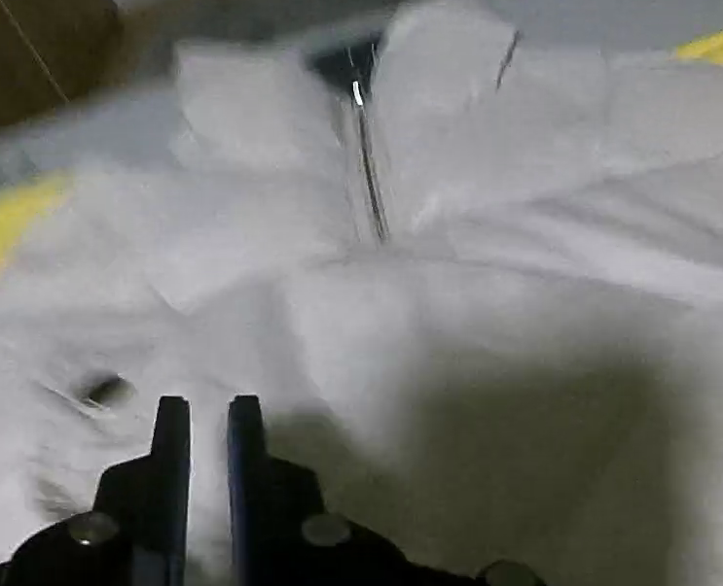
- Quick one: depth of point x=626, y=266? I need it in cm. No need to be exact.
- ~20cm
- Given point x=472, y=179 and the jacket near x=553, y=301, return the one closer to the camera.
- The jacket near x=553, y=301
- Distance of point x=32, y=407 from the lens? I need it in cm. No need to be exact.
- ~21cm
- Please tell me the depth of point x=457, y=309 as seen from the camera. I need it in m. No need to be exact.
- ~0.21m
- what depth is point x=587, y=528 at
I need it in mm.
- ~156mm
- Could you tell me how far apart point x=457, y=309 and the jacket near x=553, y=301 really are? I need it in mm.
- ~34mm
